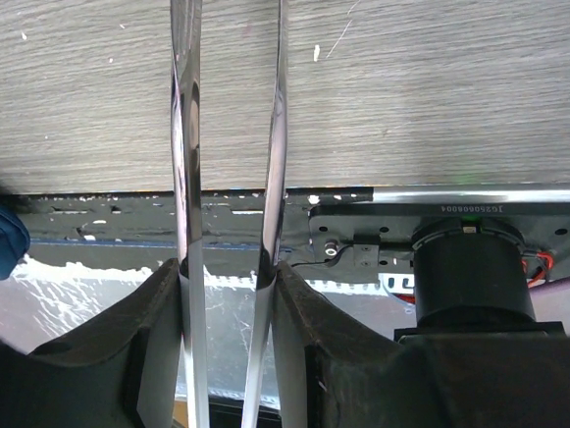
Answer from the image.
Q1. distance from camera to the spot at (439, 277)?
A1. 10.2 inches.

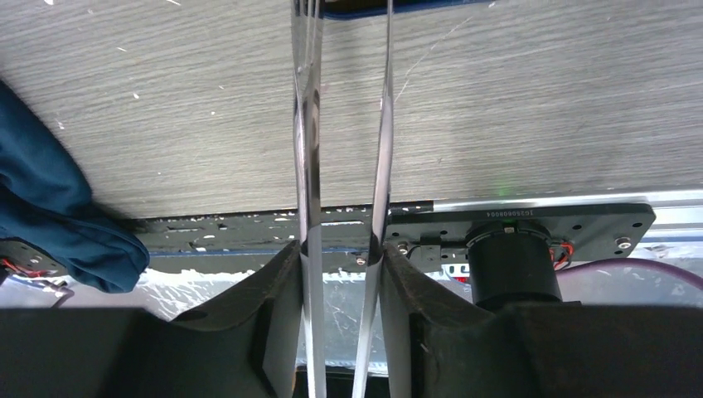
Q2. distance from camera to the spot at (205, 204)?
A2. 12.6 inches.

